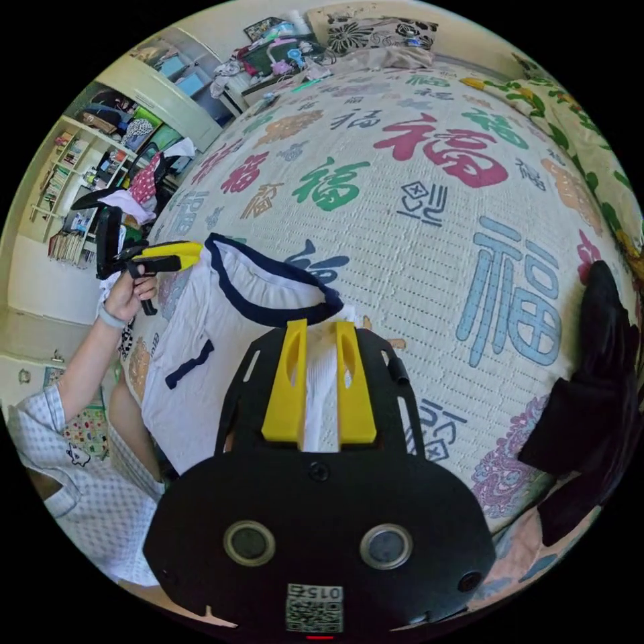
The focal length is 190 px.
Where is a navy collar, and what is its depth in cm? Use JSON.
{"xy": [332, 305], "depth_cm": 18.1}
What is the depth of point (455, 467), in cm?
12.4
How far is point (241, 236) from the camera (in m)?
0.263
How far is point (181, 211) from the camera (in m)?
0.399
